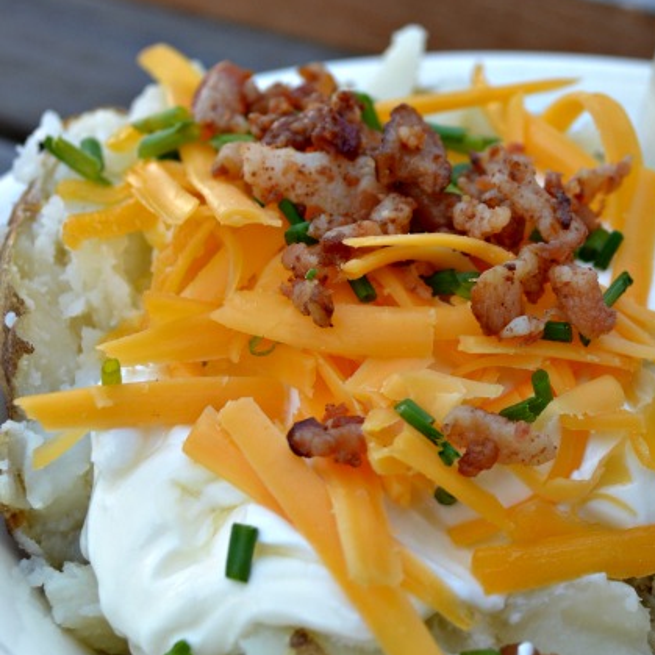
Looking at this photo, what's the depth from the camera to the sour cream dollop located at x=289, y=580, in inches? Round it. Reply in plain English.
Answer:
The sour cream dollop located at x=289, y=580 has a depth from the camera of 11 in.
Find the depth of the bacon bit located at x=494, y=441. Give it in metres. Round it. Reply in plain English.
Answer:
Relative to the camera, the bacon bit located at x=494, y=441 sits at a depth of 0.29 m.
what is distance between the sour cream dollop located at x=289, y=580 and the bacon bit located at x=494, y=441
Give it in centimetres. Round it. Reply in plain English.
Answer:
The vector from the sour cream dollop located at x=289, y=580 to the bacon bit located at x=494, y=441 has a length of 3 cm.
